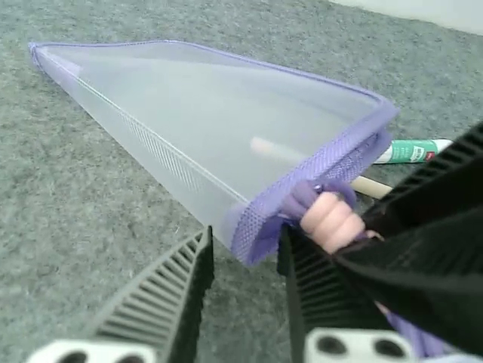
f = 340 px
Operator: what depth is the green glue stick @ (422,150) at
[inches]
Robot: 11.3 inches
